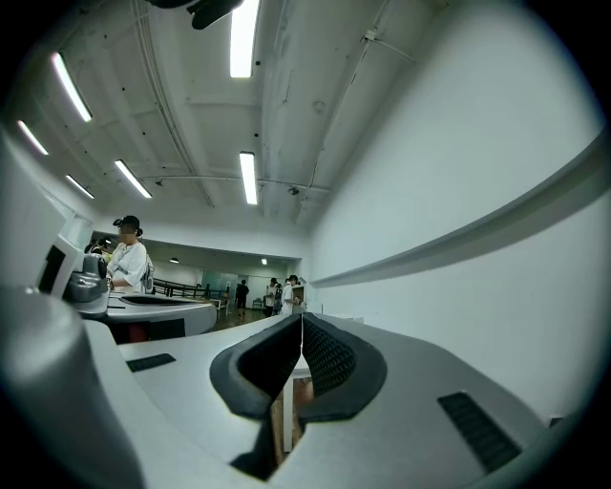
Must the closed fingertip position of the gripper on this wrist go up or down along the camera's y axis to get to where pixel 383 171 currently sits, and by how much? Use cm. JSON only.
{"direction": "up", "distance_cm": 71.5}

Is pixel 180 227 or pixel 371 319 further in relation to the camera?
pixel 180 227

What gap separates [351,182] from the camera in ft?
5.929

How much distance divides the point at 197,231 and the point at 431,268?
14.554 feet

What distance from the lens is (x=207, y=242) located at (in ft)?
10.614

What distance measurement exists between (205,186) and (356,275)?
11.930 ft

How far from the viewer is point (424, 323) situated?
2.529ft

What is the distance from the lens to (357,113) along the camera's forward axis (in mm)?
1303

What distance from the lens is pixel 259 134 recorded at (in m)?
1.868

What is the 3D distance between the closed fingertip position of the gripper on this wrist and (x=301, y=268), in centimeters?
361.2

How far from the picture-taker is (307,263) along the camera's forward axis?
11.921 ft

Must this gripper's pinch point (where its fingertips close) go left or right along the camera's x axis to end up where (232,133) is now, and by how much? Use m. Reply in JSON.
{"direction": "left", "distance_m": 1.140}

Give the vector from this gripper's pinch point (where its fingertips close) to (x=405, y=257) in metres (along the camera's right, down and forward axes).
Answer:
(0.841, 0.088, 0.952)

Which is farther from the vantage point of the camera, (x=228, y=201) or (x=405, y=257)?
(x=228, y=201)

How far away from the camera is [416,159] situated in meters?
0.822

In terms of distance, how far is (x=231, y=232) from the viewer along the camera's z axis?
11.377 feet

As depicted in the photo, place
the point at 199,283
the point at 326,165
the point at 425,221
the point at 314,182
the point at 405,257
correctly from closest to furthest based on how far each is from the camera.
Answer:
the point at 425,221 → the point at 405,257 → the point at 326,165 → the point at 314,182 → the point at 199,283

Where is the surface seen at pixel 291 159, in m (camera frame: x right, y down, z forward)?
(-0.229, -1.373, 2.232)

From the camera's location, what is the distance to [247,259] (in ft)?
16.017

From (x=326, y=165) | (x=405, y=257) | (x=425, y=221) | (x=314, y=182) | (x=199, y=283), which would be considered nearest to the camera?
(x=425, y=221)

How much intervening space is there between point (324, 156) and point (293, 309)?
2847 millimetres

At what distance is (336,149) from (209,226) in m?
3.457

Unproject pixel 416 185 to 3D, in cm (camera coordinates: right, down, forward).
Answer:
(79.3, -39.0, 83.9)

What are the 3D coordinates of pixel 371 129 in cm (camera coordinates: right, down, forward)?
(78.5, -131.0, 136.0)

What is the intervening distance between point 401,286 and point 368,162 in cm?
134.0

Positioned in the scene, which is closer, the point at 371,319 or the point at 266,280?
the point at 371,319

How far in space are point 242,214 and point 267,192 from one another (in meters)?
1.268
